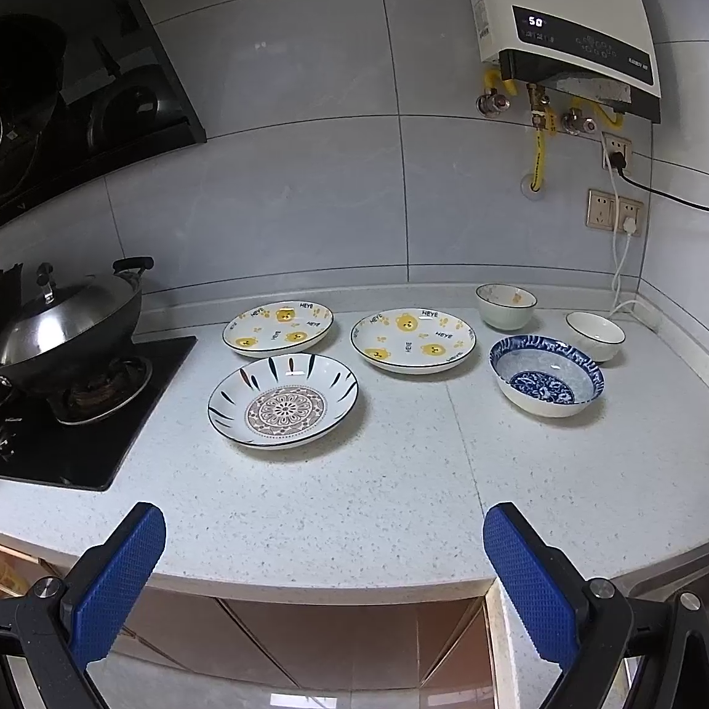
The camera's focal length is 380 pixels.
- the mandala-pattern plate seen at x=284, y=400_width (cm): 19.1
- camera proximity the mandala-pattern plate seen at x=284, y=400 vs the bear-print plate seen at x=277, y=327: mandala-pattern plate
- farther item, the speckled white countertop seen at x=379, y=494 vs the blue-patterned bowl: blue-patterned bowl
